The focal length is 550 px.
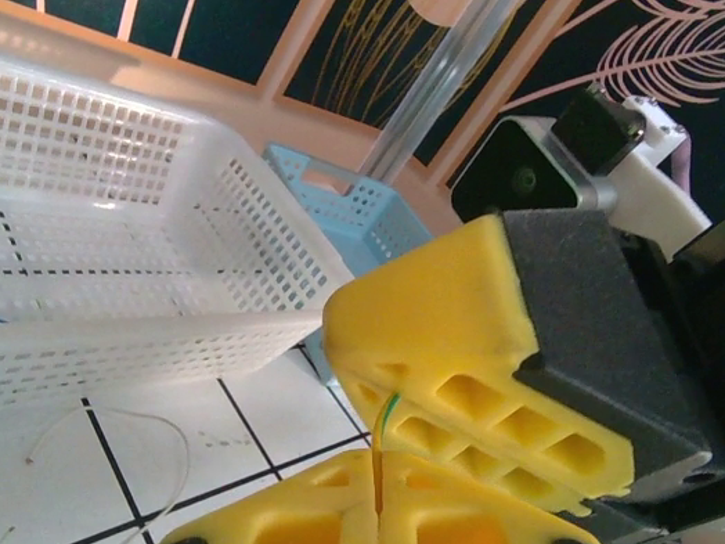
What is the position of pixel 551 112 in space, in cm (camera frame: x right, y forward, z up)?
(25.0, 72.5, 21.0)

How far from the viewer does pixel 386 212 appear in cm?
73.1

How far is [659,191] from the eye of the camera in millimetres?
160

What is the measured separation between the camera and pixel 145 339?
0.855 feet

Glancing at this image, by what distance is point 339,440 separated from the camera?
43.2 cm

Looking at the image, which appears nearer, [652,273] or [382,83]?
[652,273]

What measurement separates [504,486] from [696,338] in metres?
0.054

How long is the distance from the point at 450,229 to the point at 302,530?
764 millimetres

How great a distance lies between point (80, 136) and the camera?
0.437 meters

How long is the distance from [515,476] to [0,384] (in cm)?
25.5

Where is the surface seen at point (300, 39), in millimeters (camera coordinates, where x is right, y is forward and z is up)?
(-71, 635, 269)

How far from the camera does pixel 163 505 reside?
0.310 meters

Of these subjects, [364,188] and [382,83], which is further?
[382,83]

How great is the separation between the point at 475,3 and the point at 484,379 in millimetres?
778

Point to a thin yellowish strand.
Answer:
[377, 457]

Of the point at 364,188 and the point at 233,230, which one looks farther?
the point at 364,188

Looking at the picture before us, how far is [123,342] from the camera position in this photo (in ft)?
0.829

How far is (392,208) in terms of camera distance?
0.725m
